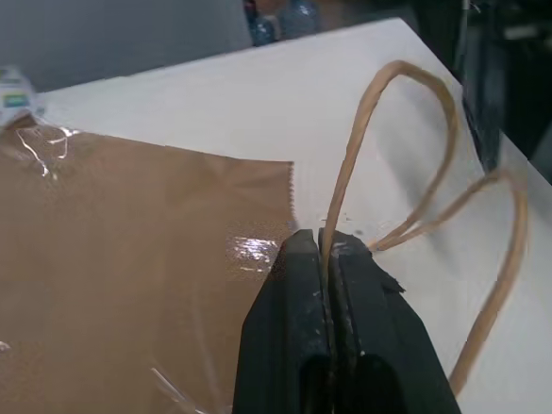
Q1. Estimate how far point column 410, row 168 lies from point column 29, row 87 in the physical scene.
[A] 8 centimeters
[B] 45 centimeters
[C] 14 centimeters
[D] 25 centimeters
A1. B

Q2. Is point column 410, row 168 out past 30 centimeters from the camera?
[A] No
[B] Yes
A2. A

Q3. Calculate the distance from point column 326, row 256 to point column 416, row 325.
[A] 1 centimeter
[B] 2 centimeters
[C] 9 centimeters
[D] 4 centimeters
A3. B

Q4. Quick check: how far is point column 332, row 331 from point column 7, row 112?
[A] 105 centimeters
[B] 49 centimeters
[C] 11 centimeters
[D] 23 centimeters
A4. B

Q5. the depth at point column 416, row 325?
[A] 6 centimeters
[B] 3 centimeters
A5. A

